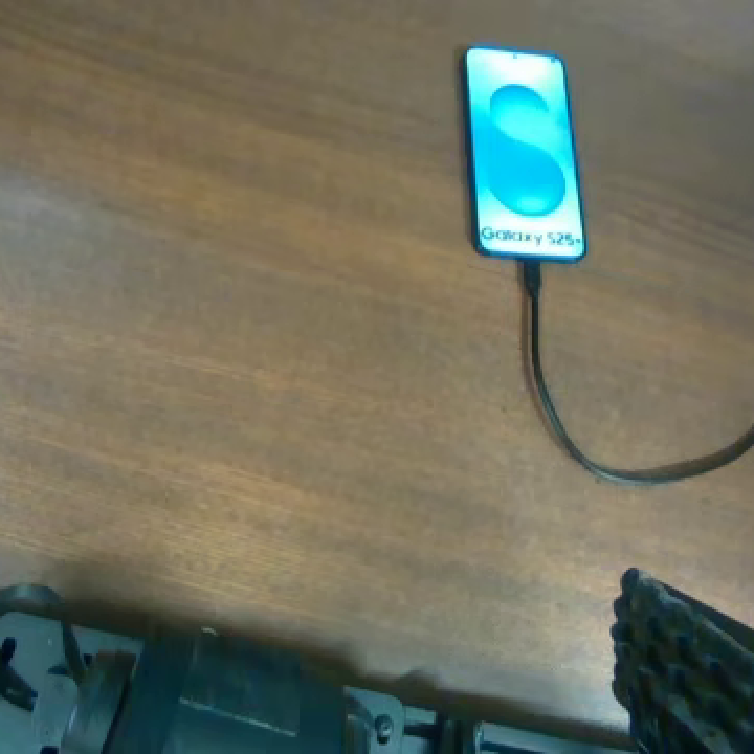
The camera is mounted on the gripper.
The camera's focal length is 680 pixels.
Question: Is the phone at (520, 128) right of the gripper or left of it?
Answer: Right, that's it.

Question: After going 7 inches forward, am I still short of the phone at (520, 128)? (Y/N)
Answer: Y

